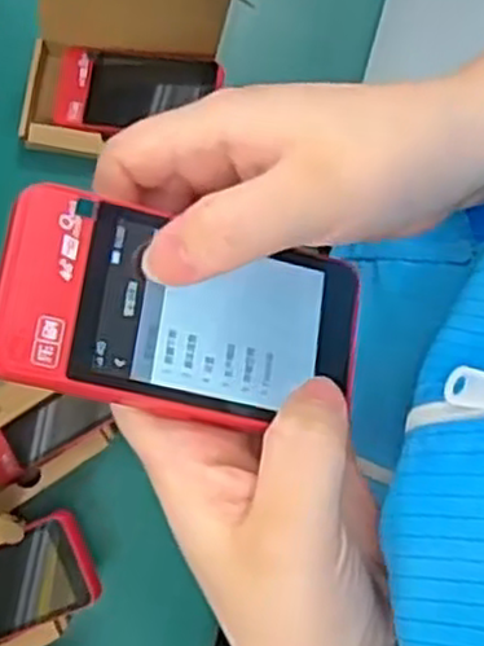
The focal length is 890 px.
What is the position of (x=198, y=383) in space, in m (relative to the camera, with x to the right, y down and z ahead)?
(-0.014, 0.019, 0.283)

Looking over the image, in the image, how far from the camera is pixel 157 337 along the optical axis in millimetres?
281

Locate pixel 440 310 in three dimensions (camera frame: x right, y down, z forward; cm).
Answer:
(8.6, -0.7, 41.4)

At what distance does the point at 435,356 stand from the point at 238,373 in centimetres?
5.9

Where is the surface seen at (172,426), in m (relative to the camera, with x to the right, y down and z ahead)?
(-0.023, 0.032, 0.285)

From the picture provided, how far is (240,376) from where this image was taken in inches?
11.40

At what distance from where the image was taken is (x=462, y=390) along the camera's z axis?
251mm

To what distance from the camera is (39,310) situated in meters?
0.265

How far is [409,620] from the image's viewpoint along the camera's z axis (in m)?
0.282

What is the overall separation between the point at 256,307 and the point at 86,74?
0.418 meters

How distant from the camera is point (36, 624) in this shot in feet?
1.956

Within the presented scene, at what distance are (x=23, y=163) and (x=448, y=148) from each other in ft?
1.571

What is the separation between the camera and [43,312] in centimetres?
26.6

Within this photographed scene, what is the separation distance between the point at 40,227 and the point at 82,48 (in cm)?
43.0

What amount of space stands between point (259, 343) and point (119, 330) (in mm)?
47

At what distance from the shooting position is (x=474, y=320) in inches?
11.08

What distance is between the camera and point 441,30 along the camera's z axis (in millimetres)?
2537

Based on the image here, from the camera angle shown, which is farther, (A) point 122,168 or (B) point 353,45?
(B) point 353,45
